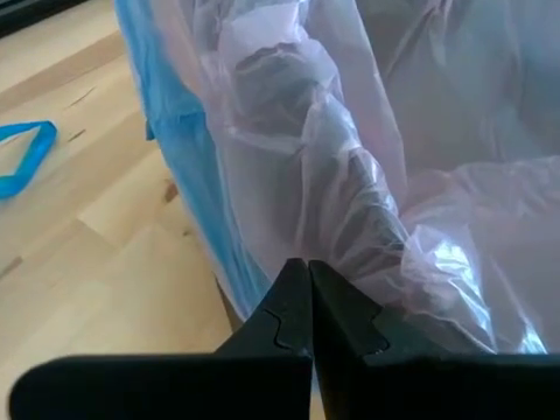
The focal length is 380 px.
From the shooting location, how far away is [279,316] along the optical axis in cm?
7.0

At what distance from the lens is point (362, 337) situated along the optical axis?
6.3cm

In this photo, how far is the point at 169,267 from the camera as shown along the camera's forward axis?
29.6cm

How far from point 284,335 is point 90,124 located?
0.34 m

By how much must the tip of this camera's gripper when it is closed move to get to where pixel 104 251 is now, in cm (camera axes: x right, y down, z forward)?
(-14.3, 1.2, 17.7)

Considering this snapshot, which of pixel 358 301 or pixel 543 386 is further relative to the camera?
pixel 358 301

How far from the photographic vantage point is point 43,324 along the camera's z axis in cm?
25.0

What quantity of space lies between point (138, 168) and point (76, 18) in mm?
201

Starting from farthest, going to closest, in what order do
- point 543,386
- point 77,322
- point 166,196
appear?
point 166,196 > point 77,322 > point 543,386

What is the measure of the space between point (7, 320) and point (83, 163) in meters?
0.13

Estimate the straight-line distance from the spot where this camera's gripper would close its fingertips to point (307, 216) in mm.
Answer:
18

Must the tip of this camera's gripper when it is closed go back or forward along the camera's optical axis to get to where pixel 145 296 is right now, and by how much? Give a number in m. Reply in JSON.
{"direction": "forward", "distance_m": 0.170}

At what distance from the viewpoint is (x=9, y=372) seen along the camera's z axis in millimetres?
232

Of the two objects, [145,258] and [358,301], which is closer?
[358,301]

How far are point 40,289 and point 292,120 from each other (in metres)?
0.24

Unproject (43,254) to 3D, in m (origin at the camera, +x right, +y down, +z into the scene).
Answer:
(-0.172, 0.033, 0.272)

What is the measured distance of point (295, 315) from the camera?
7.0cm

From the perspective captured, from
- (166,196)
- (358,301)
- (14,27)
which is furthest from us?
(14,27)

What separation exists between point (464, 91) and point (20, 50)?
388 mm

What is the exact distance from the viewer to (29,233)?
27.6cm

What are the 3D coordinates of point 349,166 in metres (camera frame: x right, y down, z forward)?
(0.019, -0.012, 0.105)

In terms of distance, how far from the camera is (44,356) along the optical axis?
242 mm

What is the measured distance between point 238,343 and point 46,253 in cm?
26.9

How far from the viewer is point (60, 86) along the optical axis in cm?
34.8

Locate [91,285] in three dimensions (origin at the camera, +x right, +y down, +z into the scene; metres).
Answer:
(-0.137, 0.055, 0.271)

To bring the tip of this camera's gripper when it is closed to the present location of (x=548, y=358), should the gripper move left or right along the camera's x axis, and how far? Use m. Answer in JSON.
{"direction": "right", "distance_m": 0.016}
